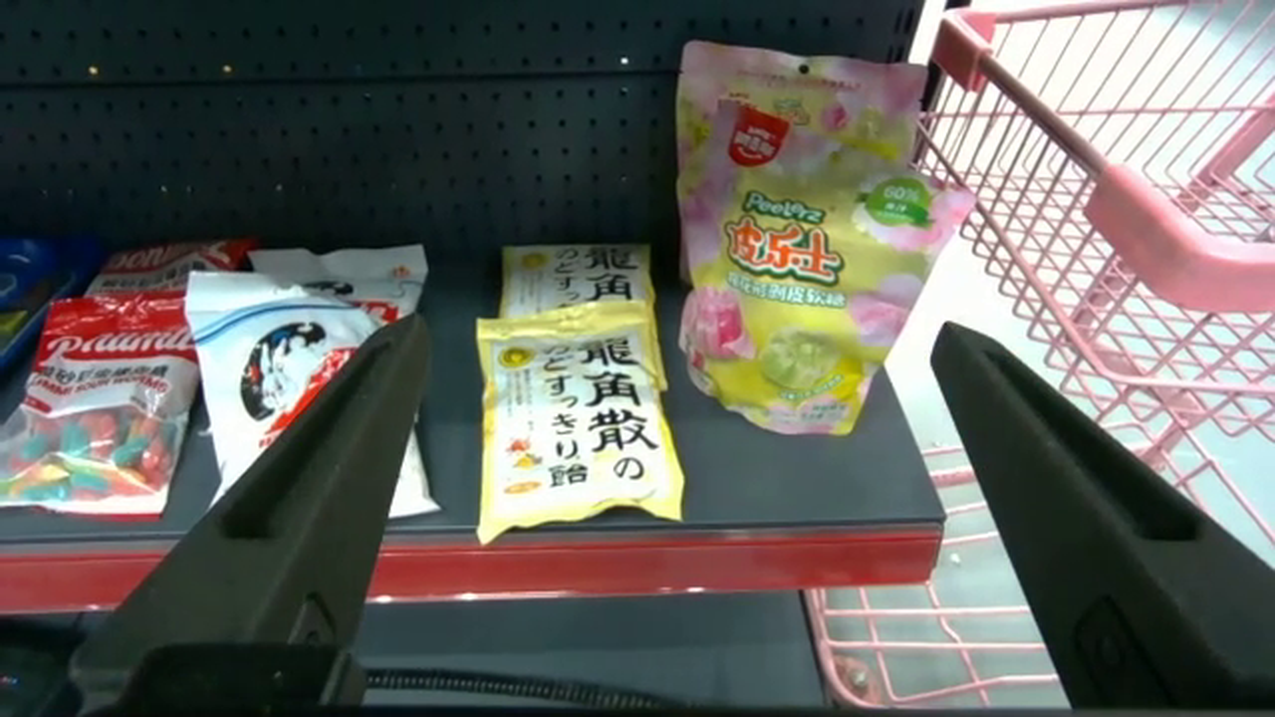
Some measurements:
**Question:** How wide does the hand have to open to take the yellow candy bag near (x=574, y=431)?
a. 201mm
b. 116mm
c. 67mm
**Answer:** b

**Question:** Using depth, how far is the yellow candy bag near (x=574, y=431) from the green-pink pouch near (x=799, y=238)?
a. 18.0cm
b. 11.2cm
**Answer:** a

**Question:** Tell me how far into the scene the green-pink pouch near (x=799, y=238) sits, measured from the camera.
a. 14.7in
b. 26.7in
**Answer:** a

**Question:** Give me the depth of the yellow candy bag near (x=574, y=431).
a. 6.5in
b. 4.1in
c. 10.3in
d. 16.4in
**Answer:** d

